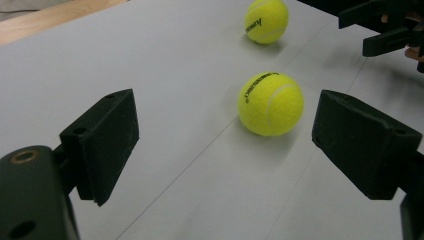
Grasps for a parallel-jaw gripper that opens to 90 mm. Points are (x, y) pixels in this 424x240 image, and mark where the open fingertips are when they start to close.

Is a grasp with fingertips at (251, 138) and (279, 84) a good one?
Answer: Yes

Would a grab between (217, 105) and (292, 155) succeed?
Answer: No

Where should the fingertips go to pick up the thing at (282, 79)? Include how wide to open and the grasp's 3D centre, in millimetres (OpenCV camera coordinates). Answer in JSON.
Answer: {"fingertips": [[245, 80], [298, 138]], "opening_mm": 86, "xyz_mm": [59, -14, 224]}

